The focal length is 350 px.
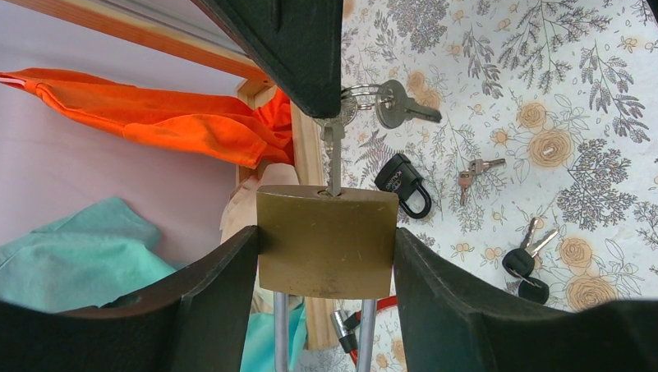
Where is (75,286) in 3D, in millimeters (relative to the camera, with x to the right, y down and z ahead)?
(-368, 145, 508)

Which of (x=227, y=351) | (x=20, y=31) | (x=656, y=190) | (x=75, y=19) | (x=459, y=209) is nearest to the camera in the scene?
(x=227, y=351)

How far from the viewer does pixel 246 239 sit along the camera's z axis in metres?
0.12

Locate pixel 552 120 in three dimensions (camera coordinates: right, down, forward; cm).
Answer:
(23.0, -6.8, 35.9)

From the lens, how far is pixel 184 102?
621 millimetres

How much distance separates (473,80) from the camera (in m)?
0.43

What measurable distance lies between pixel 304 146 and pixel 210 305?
546mm

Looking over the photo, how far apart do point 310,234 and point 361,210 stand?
0.073ft

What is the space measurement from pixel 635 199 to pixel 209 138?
0.42 meters

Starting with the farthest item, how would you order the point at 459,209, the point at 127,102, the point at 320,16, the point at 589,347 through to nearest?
the point at 127,102, the point at 459,209, the point at 320,16, the point at 589,347

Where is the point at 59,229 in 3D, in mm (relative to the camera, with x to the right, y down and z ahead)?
(-431, 70, 561)

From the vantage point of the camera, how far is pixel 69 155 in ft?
2.08

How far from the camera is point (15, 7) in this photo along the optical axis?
2.149ft

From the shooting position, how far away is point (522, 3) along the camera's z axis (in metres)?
0.40

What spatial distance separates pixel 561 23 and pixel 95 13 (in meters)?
0.65

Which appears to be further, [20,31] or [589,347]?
[20,31]

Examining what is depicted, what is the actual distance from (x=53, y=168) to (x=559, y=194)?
2.485ft

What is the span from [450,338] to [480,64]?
0.43 meters

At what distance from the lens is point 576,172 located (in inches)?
13.27

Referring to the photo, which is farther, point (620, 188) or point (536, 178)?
point (536, 178)

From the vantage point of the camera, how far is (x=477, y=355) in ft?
0.20

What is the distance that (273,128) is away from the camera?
66.9 cm
